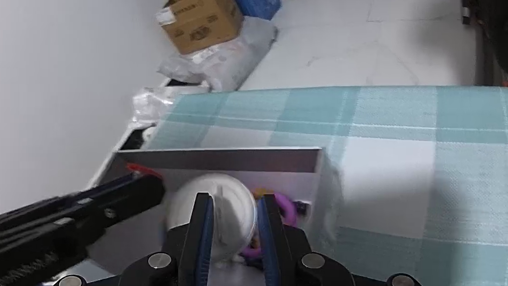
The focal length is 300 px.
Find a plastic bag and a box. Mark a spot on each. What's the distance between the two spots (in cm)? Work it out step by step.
Plastic bag: at (226, 63), depth ≈ 103.1 cm
Box: at (201, 16), depth ≈ 103.7 cm
Difference in the image plane ≈ 20.5 cm
Depth difference = 103.7 − 103.1 = 0.6 cm
Distance = √(difference in the image plane² + depth difference²) = √(20.5² + 0.6²) = 20.5 cm
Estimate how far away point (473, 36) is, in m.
0.699
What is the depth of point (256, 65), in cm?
111.8
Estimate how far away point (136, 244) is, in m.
0.231
